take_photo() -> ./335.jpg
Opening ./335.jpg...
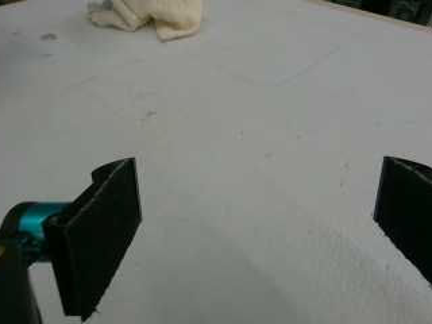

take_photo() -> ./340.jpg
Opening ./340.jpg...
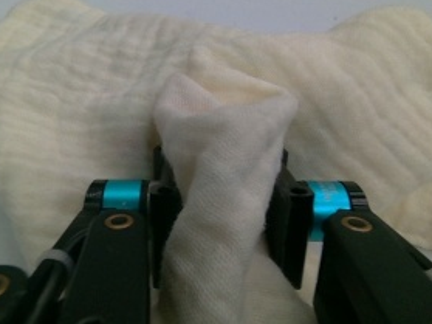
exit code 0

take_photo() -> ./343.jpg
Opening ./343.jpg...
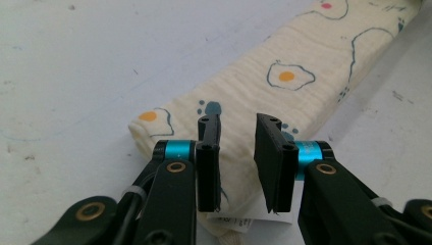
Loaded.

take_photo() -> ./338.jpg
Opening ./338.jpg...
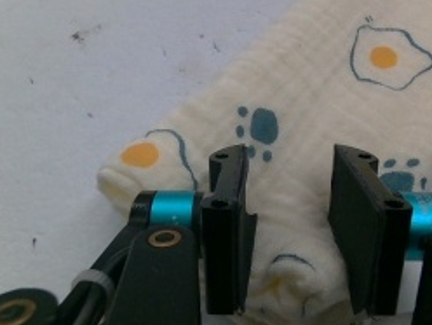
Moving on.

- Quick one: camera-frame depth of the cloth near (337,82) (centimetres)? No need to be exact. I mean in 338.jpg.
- It's about 12 centimetres away.
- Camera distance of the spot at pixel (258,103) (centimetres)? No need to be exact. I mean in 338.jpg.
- Estimated at 12 centimetres.
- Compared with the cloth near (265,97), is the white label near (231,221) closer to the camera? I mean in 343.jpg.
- yes
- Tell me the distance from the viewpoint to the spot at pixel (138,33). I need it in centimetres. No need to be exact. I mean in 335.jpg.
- The camera is 38 centimetres from the spot at pixel (138,33).
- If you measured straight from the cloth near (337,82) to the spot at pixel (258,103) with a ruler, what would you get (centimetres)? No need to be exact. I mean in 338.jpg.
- Roughly 3 centimetres in a straight line.
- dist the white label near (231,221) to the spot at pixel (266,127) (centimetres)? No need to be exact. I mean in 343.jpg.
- About 4 centimetres.
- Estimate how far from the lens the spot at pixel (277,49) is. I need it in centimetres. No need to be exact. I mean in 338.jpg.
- Somewhere near 13 centimetres.
